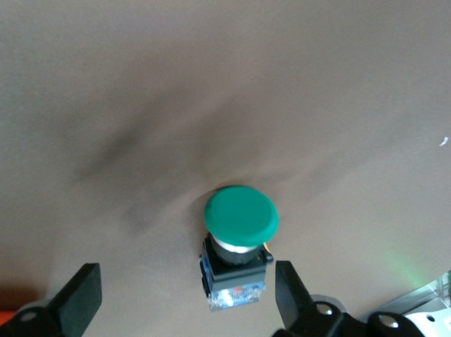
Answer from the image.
To get my fingers lined up with the green-capped button at pixel (240,217), which way and how far do I move sideways? -> right by 26 millimetres
For the green-capped button at pixel (240,217), give the up-or-down offset from the gripper's boresight in the wrist image. -> up by 32 millimetres
